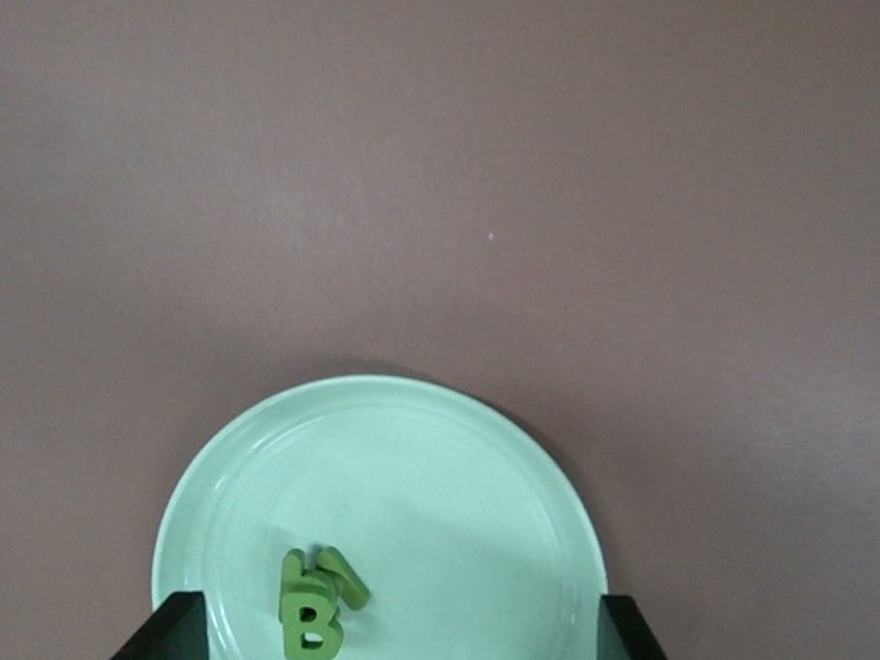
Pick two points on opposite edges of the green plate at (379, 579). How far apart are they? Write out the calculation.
Real span ≈ 19.6 cm
Endpoints: (153, 579), (605, 579)
Apparent span = 605 - 153 = 452 px
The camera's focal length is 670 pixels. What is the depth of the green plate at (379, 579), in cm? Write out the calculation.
Distance = focal length * real span / apparent span = 670 * 19.6 / 452 = 29.1 cm
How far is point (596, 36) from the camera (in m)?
0.28
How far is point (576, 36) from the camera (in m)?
0.28
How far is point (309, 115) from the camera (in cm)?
29.6
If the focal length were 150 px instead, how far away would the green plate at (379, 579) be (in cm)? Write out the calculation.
Distance = focal length * real span / apparent span = 150 * 19.6 / 452 = 6.5 cm
